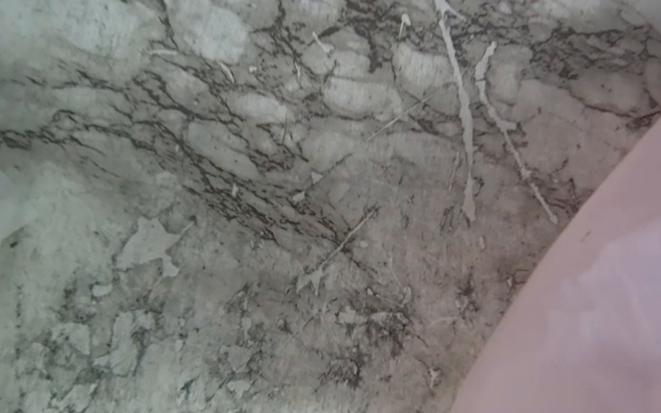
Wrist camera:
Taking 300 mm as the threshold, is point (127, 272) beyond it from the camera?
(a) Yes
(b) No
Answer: b
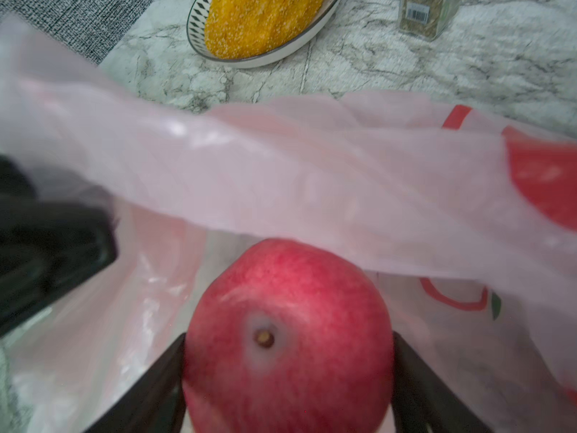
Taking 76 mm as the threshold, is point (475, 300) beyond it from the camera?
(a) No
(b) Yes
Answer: b
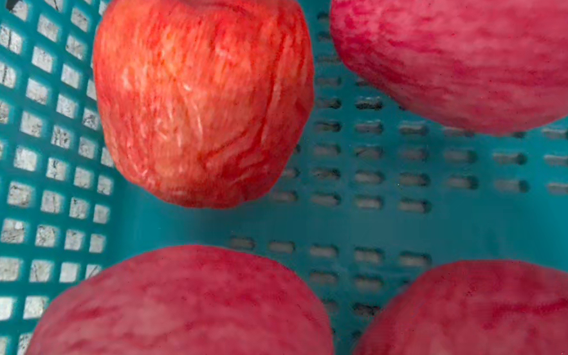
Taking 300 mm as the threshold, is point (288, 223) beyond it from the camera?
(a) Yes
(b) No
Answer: b
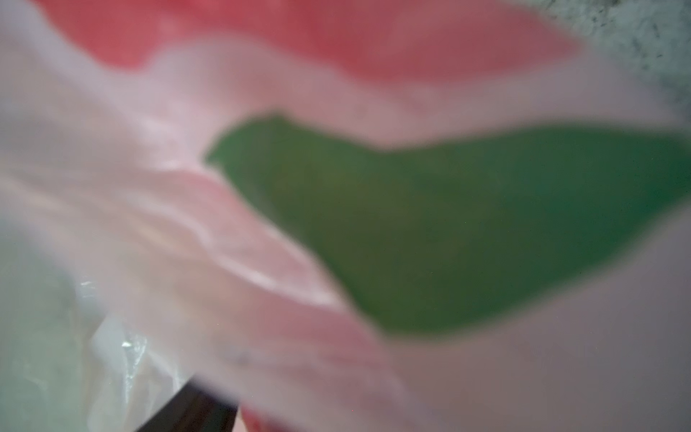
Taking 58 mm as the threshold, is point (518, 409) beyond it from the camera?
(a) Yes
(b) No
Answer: a
